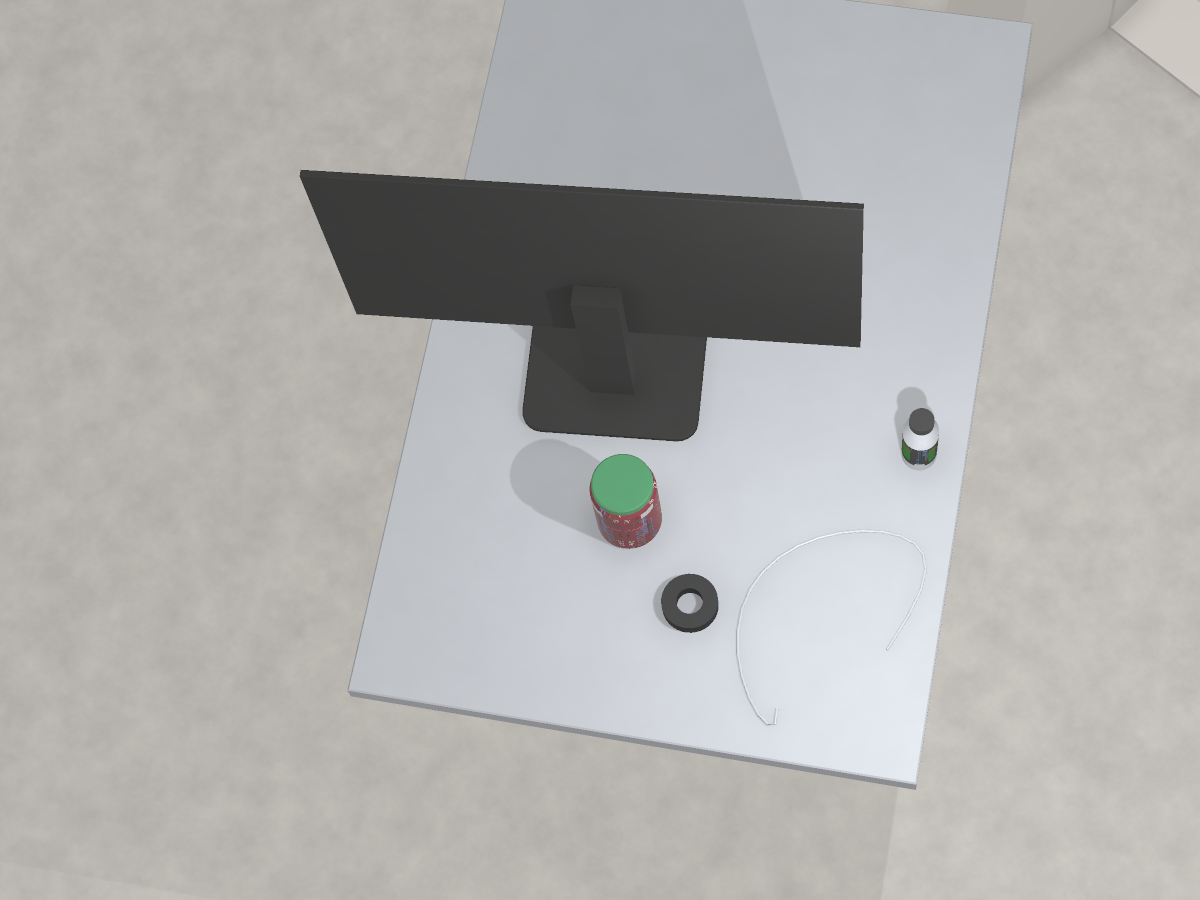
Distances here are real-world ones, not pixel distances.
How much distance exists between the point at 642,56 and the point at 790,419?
54.5cm

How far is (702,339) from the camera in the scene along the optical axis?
3.39 meters

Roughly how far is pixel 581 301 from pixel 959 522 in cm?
120.9

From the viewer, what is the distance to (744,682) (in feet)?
10.62

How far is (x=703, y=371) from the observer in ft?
11.09

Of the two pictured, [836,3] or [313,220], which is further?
[313,220]

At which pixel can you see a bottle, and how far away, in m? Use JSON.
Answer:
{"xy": [920, 440], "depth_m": 3.234}

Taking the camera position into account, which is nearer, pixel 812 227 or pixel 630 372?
pixel 812 227

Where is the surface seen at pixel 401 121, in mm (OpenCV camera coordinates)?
(-327, -541, 4475)

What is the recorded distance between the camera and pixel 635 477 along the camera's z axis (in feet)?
10.51

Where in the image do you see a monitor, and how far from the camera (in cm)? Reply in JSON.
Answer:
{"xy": [598, 281], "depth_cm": 312.1}

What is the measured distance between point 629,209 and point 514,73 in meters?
0.68

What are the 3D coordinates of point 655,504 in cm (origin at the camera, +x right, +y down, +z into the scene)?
(6.6, 6.5, 323.1)

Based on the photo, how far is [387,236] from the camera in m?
3.06

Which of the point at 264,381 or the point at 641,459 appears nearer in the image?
the point at 641,459

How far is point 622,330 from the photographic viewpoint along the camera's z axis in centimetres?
318.5

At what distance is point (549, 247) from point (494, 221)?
3.22 inches

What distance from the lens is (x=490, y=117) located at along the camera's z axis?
139.21 inches

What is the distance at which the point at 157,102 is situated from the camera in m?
4.53
